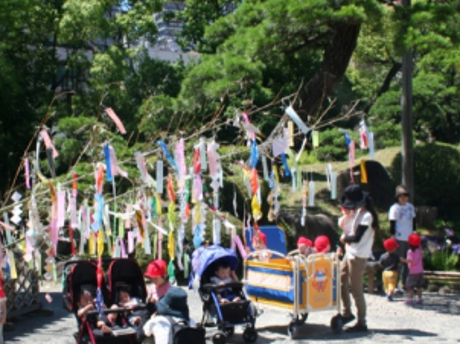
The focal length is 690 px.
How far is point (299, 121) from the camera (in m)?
7.662
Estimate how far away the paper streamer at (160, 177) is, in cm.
716.0
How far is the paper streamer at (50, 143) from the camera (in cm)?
653.9
